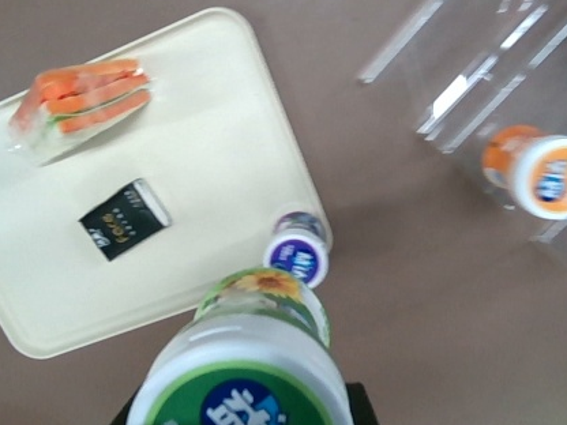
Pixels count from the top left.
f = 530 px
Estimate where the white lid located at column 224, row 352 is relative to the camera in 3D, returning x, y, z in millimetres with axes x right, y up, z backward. (-14, -29, -116)
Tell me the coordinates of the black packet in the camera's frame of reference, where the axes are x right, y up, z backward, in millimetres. (-152, 7, -513)
